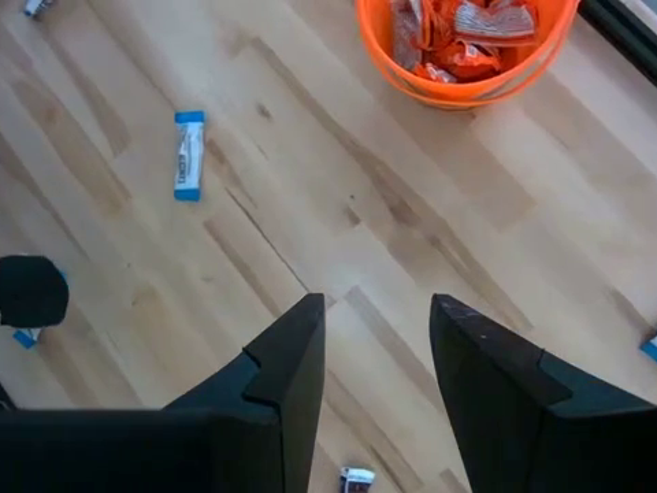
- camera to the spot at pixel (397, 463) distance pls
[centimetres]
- 41.9 centimetres
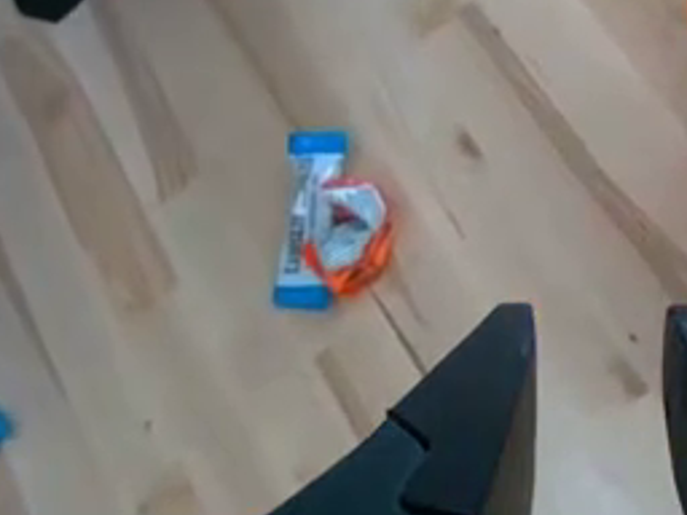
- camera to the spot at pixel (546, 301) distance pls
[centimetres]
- 41.3 centimetres
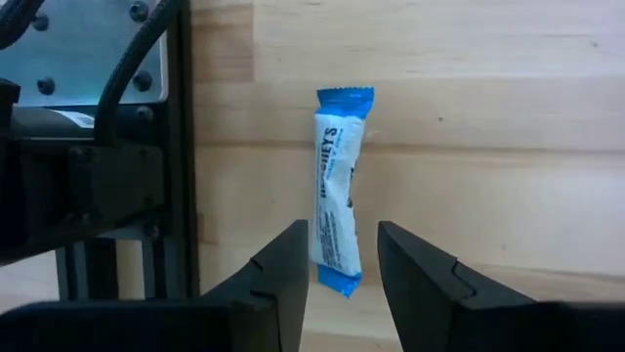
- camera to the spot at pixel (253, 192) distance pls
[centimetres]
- 17.0 centimetres
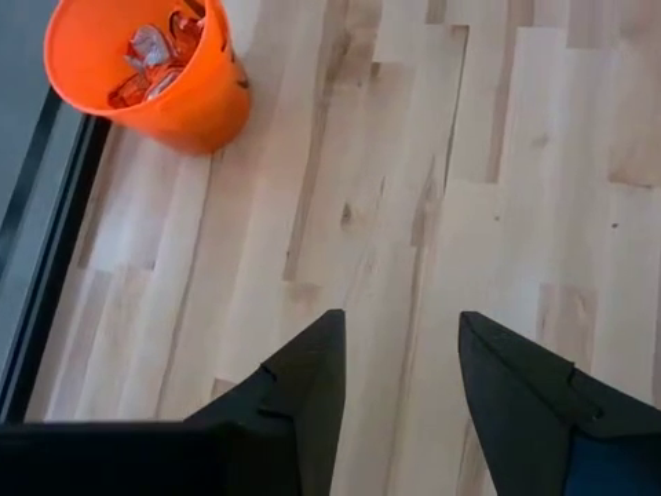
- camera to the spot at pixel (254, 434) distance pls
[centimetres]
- 4.4 centimetres
